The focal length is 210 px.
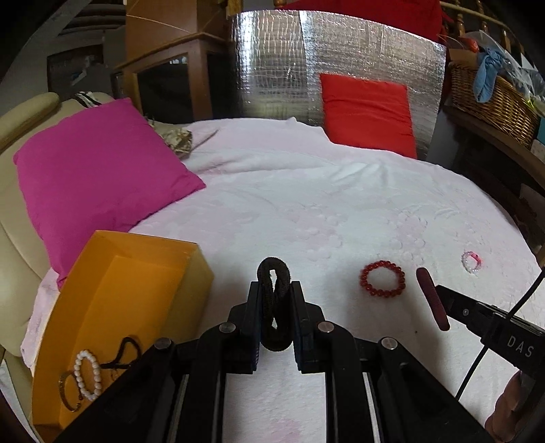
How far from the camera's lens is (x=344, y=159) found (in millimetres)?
520

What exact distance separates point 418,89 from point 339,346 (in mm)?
1110

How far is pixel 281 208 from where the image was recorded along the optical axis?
36.0cm

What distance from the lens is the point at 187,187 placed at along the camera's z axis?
419 mm

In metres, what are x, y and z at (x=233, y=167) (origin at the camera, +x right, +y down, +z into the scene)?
(-0.097, -0.168, 0.505)

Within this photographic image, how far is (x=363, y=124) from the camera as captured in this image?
66.0 centimetres

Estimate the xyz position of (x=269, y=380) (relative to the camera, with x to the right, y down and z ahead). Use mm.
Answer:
(-2, 138, 163)

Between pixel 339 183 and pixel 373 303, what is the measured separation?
0.281m

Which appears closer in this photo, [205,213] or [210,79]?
[205,213]

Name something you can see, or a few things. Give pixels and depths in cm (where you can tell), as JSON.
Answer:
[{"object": "silver foil panel", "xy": [279, 61], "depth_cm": 68.8}, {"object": "magenta pillow", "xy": [92, 177]}, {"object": "thin gold-toned bangle", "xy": [66, 392]}, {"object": "red cushion", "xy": [368, 112], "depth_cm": 65.8}, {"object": "wicker basket", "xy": [494, 101]}, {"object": "black cord", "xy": [126, 351]}]

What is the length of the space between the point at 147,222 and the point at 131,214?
3.7cm

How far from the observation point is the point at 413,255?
26.7 cm

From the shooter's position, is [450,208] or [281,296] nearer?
[281,296]

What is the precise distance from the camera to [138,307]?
8.40 inches

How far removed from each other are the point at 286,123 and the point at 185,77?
48.0cm

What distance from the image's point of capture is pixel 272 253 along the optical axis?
0.284 metres

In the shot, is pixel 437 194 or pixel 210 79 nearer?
pixel 437 194

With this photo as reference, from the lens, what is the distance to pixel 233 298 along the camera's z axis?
233 mm
